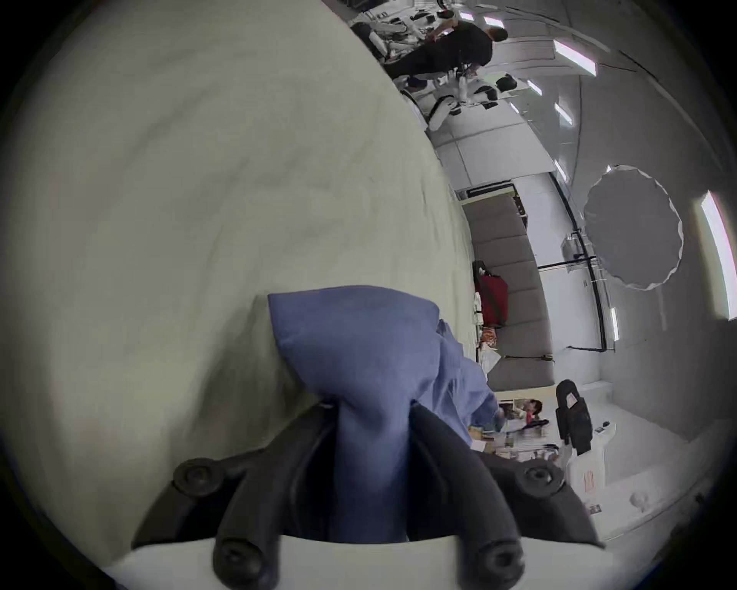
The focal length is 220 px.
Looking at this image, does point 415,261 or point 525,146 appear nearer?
point 415,261

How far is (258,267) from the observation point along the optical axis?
100mm

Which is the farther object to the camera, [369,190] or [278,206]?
[369,190]

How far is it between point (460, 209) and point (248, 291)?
1.178 meters

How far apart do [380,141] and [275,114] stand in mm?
207

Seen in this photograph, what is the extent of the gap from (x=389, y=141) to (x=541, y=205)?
7.485 meters

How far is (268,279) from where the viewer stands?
0.343ft

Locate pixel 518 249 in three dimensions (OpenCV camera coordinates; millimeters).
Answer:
(803, -249, 977)

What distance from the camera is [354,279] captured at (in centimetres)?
16.8

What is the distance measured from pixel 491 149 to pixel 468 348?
3.097 m

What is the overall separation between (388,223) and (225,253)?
188 mm

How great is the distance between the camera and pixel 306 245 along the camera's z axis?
5.17 inches

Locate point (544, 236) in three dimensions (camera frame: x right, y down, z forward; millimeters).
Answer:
(5087, -1728, 4846)

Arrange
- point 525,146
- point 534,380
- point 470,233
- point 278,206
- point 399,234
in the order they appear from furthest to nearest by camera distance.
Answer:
1. point 525,146
2. point 470,233
3. point 534,380
4. point 399,234
5. point 278,206

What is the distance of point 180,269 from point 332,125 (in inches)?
7.80

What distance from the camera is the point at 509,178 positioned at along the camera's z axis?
2109mm

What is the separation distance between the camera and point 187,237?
0.070 metres

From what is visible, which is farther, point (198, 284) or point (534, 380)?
point (534, 380)

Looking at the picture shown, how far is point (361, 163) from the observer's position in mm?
212

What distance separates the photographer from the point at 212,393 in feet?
0.229

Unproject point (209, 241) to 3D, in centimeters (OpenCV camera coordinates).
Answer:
(-7.1, -2.4, 7.9)

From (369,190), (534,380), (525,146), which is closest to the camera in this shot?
(369,190)

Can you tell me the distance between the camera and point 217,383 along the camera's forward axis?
0.073 m
